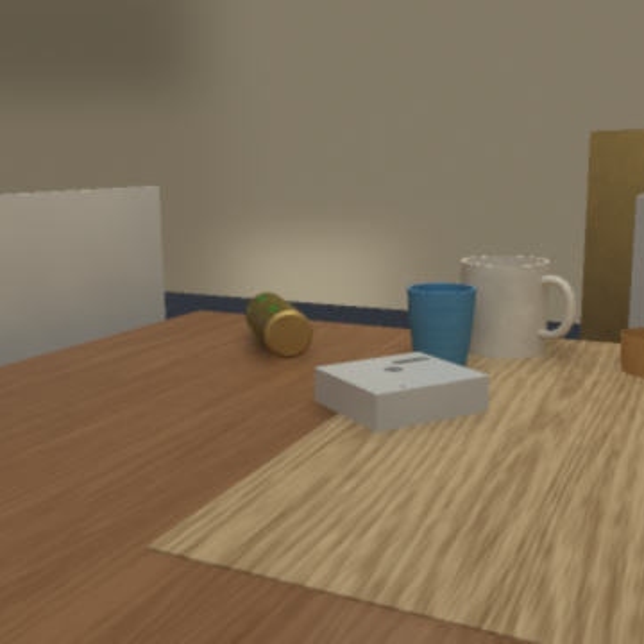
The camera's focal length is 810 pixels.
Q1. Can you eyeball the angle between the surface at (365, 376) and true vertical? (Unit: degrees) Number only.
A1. 90

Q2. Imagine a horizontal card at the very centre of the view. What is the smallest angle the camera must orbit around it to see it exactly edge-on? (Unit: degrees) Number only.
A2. 11

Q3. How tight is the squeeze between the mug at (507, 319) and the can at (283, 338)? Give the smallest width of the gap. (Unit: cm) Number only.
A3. 16.2

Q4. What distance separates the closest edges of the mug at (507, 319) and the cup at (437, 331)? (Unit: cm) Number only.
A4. 2.0

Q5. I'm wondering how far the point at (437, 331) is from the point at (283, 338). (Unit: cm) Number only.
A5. 16.7

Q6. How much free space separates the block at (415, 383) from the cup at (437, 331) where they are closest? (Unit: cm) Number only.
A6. 4.9

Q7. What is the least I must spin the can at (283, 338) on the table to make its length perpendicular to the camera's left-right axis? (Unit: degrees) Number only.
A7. 14

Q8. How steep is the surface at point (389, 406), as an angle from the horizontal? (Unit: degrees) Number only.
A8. 90

